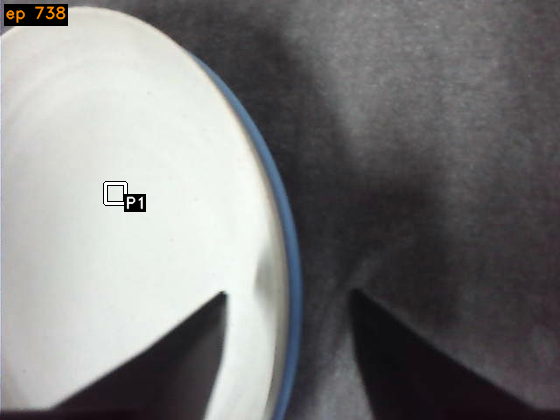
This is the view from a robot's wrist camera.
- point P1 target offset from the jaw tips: left: 3 inches, up: 1 inch, forward: 2 inches
